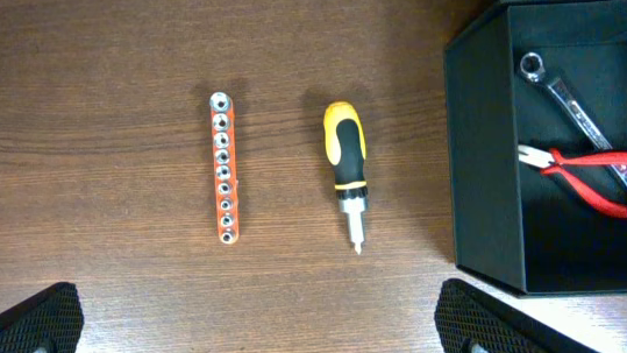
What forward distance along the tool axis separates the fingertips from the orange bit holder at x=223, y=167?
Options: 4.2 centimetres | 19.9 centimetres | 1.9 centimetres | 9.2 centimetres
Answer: 19.9 centimetres
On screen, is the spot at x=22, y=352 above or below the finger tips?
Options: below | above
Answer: below
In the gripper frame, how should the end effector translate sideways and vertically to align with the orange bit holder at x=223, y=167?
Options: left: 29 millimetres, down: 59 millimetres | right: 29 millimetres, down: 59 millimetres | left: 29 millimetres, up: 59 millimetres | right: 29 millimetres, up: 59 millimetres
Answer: left: 29 millimetres, down: 59 millimetres
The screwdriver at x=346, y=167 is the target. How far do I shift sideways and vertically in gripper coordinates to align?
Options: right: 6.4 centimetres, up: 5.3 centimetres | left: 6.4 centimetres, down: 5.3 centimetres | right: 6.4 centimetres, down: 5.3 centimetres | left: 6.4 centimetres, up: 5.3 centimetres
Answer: right: 6.4 centimetres, down: 5.3 centimetres
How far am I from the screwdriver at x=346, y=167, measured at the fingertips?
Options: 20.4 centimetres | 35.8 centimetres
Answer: 20.4 centimetres
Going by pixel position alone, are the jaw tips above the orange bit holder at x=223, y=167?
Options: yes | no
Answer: no
